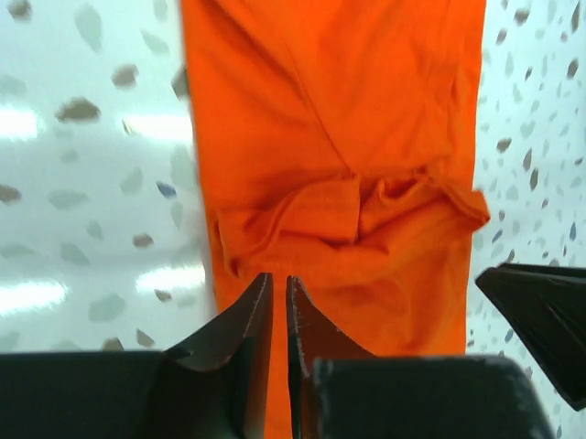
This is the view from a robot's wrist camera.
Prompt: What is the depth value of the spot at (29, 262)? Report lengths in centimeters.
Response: about 17.9 centimeters

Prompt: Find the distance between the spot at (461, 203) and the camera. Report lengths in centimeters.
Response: about 25.1 centimeters

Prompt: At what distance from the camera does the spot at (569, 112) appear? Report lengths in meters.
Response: about 0.353 meters

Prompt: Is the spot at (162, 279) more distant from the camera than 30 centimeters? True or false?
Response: false

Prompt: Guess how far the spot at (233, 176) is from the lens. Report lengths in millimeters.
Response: about 210 millimeters

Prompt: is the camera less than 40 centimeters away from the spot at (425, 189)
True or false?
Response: true

